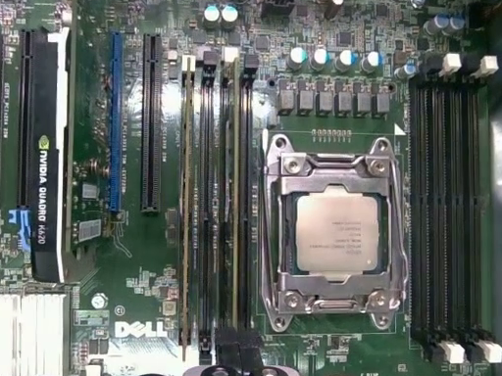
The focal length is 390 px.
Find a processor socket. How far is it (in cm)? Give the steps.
Pixel: (338, 232)
Edge pixels: (333, 154), (333, 312)
Size in the image = 312 - 154 = 158 px
Actual size ≈ 8.3 cm
Distance = focal length × actual size / size in the image = 390 × 8.3 / 158 = 20.5 cm
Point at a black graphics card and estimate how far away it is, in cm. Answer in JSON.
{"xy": [46, 155], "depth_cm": 13.0}
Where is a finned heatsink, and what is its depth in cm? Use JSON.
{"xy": [17, 335], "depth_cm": 18.5}
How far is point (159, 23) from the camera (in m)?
0.205
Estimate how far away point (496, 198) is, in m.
0.211
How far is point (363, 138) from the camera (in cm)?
21.0
